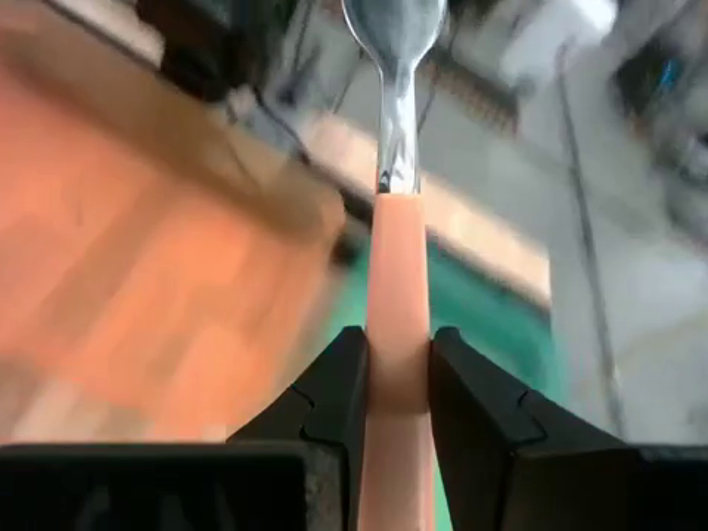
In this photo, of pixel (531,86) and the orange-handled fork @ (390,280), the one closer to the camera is the orange-handled fork @ (390,280).
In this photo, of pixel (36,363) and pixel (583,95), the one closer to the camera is pixel (36,363).
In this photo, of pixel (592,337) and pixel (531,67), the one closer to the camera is pixel (592,337).
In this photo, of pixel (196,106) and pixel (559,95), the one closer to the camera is pixel (196,106).
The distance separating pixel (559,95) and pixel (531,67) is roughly 0.5m.
